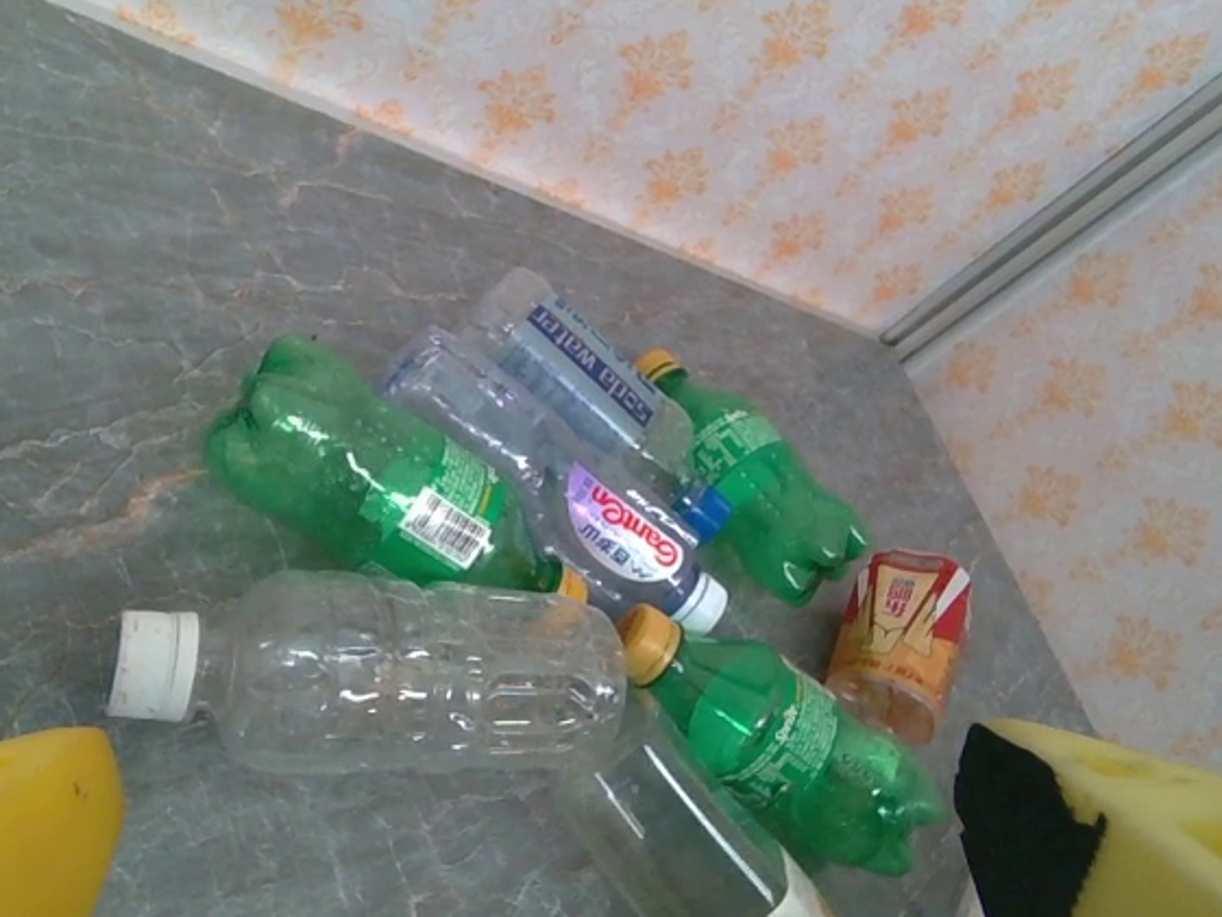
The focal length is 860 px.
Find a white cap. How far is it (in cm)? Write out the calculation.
Location: (155, 667)
Edge pixels: (147, 716), (164, 613)
Size in pixels = sqrt((164 - 147)**2 + (716 - 613)**2) = 104 px
Real size ~ 2.9 cm
Depth = focal length * real size / size in pixels = 860 * 2.9 / 104 = 24.0 cm
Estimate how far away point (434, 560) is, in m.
0.305
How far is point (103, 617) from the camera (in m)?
0.274
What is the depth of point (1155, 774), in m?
0.074
